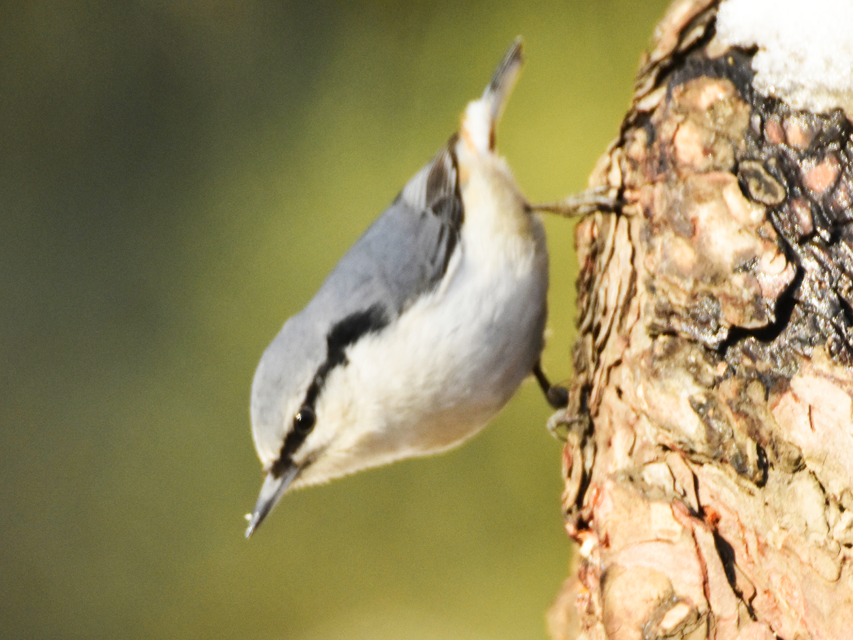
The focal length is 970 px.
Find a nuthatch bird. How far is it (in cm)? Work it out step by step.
Pixel: (413, 323)
Opposite edges: (249, 534), (519, 39)
Span in pixels = sqrt((519 - 249)**2 + (534 - 39)**2) = 564 px
Physical span ~ 12.6 cm
Depth = focal length * physical span / span in pixels = 970 * 12.6 / 564 = 21.7 cm
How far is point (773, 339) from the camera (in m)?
0.158
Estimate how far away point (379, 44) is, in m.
0.275
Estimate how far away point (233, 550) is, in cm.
28.7
